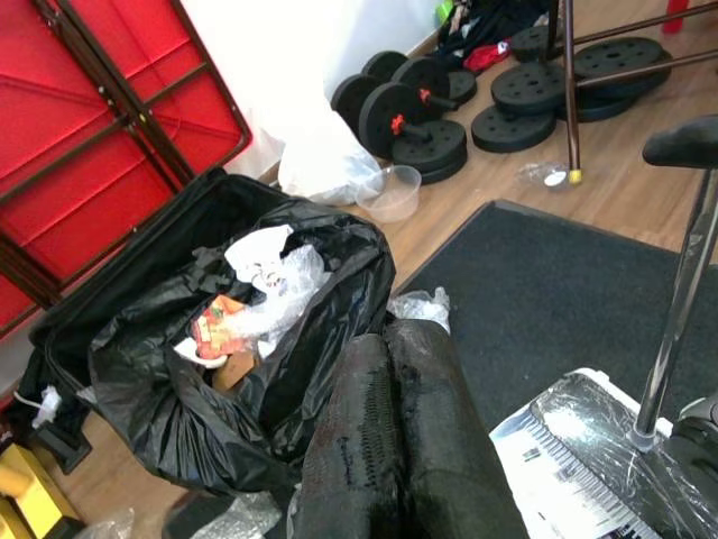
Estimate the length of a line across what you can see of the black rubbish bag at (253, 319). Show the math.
True size ≈ 49.3 cm
Endpoints: (125, 440), (359, 219)
Size in the image = √((359 − 125)² + (440 − 219)²) = 322 px
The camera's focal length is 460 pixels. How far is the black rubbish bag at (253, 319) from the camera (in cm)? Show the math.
Distance from the camera = focal length × true size / size in the image = 460 × 49.3 / 322 = 70.4 cm
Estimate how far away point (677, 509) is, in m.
0.526
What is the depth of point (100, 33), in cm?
93.9
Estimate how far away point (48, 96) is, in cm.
90.5
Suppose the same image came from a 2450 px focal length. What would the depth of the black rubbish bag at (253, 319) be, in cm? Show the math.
Distance from the camera = focal length × true size / size in the image = 2450 × 49.3 / 322 = 375.1 cm
